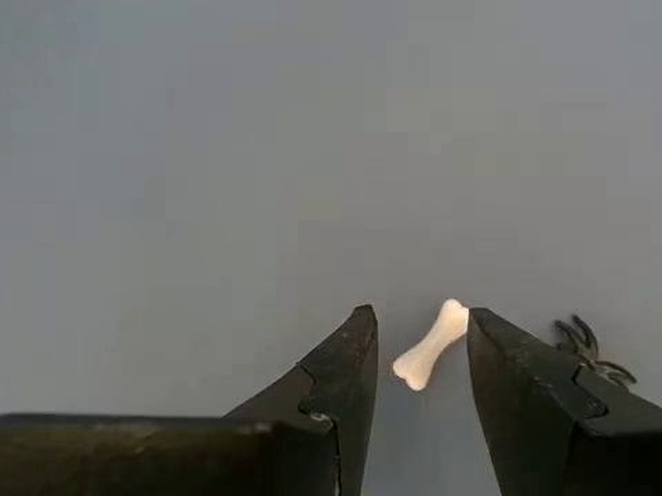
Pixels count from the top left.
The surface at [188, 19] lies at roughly 151 mm from the camera.
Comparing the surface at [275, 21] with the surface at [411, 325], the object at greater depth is the surface at [275, 21].
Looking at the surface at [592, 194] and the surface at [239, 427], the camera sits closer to the surface at [239, 427].
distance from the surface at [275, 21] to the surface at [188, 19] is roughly 29 mm
